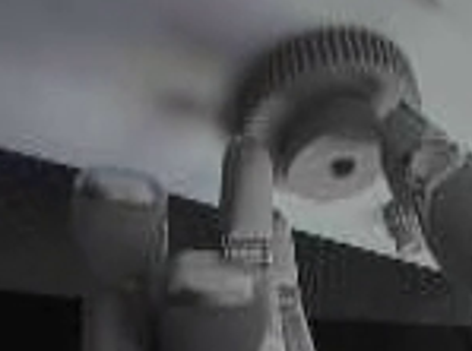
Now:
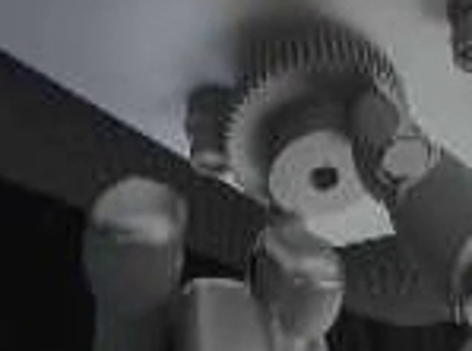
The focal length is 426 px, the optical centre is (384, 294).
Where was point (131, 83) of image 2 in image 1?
[341, 210]
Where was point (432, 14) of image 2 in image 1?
out of view
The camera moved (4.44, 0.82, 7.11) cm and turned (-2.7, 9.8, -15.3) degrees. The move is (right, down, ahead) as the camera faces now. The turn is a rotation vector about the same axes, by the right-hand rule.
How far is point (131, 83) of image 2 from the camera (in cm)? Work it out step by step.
In image 1: (341, 210)
Lens distortion: too large to triangulate
Estimated depth ~ 12.7 cm
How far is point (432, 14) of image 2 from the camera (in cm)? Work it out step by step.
In image 1: out of view, so can't triangulate
Estimated depth ~ 11.4 cm
